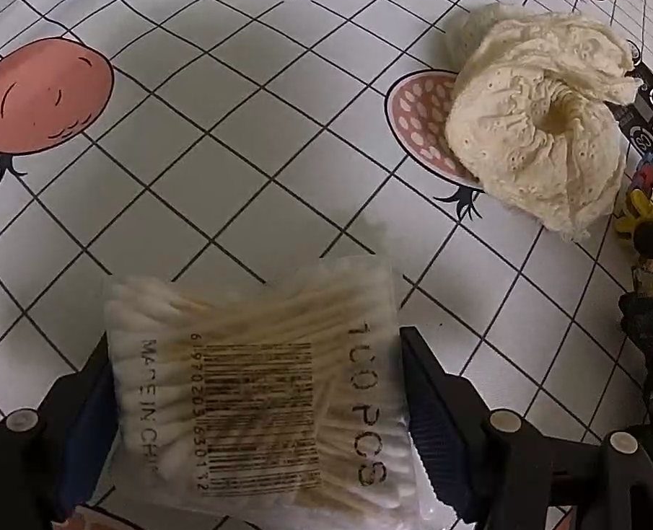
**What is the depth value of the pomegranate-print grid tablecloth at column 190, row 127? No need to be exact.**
about 15 centimetres

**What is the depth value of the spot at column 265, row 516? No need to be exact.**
about 9 centimetres

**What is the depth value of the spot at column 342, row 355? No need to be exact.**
about 10 centimetres

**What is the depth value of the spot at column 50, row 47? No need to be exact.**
about 15 centimetres

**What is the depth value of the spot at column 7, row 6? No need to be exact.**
about 15 centimetres

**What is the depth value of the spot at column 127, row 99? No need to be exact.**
about 15 centimetres

